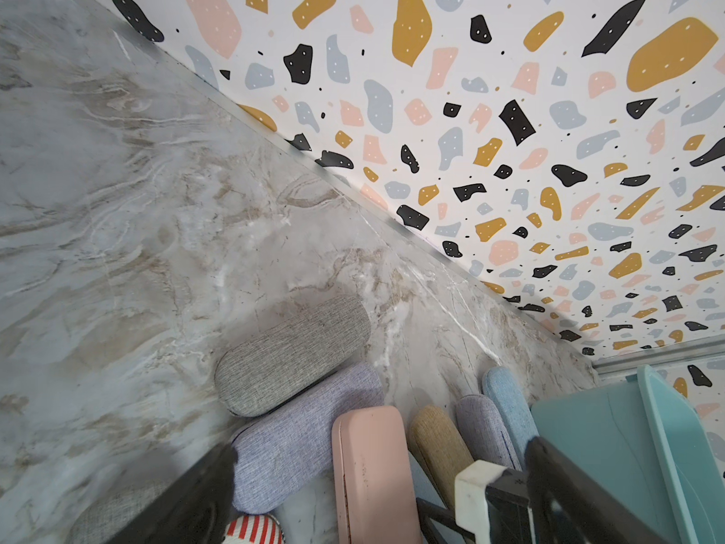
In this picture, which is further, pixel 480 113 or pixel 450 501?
pixel 480 113

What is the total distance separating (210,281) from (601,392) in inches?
20.29

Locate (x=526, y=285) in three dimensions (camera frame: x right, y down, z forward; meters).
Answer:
(0.320, 0.026, 0.575)

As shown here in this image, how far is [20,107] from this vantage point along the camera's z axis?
0.259 metres

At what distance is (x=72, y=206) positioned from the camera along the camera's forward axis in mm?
252

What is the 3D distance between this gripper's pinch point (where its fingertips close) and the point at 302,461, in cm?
18.4

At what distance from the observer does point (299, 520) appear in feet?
0.830

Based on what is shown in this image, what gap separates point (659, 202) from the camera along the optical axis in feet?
1.299

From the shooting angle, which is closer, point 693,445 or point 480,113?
point 480,113

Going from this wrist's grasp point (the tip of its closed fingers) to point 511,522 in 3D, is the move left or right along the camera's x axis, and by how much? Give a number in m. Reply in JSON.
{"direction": "right", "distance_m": 0.074}

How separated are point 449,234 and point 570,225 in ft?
0.594

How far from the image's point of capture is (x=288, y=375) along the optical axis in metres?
0.259

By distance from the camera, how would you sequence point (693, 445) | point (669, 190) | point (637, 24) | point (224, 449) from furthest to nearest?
point (693, 445) > point (669, 190) > point (637, 24) > point (224, 449)

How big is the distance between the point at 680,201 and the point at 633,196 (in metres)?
0.059

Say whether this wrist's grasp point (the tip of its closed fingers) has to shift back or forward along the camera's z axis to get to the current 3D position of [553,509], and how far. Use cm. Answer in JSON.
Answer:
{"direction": "back", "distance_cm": 1.8}

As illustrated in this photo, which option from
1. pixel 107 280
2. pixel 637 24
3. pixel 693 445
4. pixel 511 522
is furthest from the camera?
pixel 693 445

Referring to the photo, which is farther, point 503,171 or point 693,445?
point 693,445

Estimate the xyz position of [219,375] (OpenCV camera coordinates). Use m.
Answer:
(-0.110, 0.075, 0.241)

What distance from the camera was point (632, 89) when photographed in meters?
0.309

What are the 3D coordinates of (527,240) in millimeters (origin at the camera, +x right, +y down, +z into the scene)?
(274, -48, 493)

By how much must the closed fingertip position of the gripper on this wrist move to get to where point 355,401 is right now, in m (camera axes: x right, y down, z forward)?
(-0.011, 0.061, 0.193)

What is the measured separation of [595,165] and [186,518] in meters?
0.490

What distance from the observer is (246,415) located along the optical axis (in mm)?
241

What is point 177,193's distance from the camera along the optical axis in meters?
0.302

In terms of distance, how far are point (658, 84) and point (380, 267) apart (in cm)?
34.6

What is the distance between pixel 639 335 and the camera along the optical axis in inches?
24.74

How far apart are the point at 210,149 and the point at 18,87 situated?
0.135 metres
